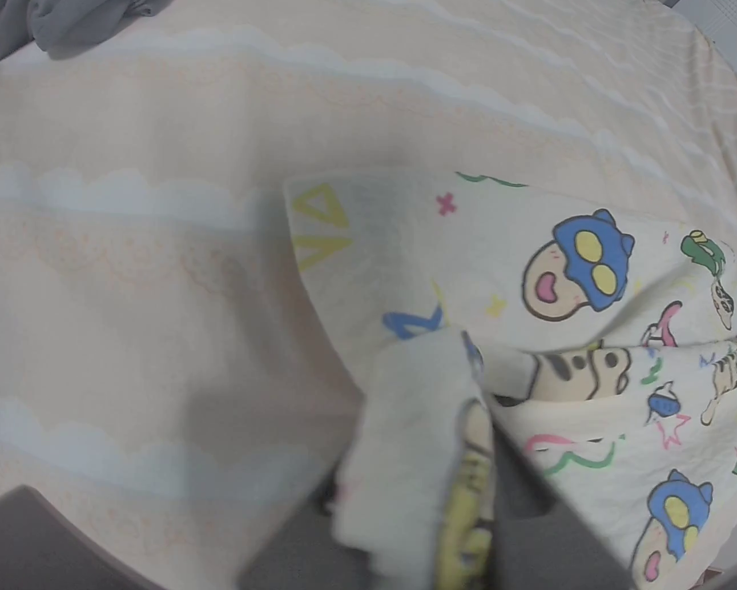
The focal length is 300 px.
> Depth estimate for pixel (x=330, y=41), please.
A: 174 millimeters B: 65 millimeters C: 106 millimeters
C
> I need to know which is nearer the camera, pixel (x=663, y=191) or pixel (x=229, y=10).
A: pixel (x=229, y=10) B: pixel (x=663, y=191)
A
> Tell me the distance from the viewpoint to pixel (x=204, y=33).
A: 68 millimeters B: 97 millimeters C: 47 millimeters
B
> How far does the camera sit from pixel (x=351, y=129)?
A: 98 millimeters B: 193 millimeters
A
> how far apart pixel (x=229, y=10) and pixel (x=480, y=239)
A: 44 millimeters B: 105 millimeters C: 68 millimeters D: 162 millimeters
D
